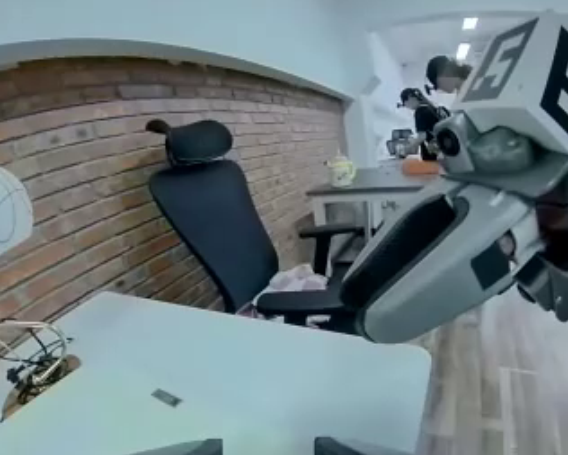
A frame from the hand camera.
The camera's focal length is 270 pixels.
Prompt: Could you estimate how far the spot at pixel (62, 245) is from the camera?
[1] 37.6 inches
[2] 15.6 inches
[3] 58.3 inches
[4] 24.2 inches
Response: [4]

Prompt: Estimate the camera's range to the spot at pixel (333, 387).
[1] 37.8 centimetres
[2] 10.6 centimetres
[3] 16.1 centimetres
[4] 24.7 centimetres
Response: [4]

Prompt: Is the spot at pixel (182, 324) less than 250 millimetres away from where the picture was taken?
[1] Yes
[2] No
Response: [2]

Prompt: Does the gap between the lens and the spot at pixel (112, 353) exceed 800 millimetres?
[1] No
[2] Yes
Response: [1]

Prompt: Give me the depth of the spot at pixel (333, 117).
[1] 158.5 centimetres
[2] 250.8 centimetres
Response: [2]

